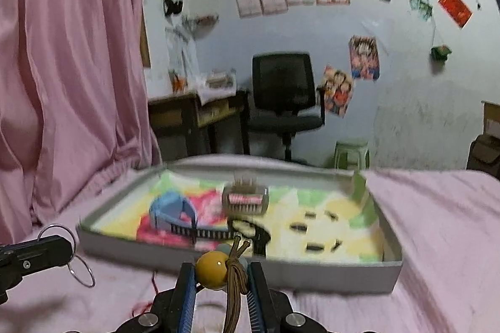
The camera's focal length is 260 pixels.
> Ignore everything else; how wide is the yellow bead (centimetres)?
1.4 centimeters
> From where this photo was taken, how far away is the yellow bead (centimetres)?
11.0 centimeters
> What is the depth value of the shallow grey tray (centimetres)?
19.5 centimeters
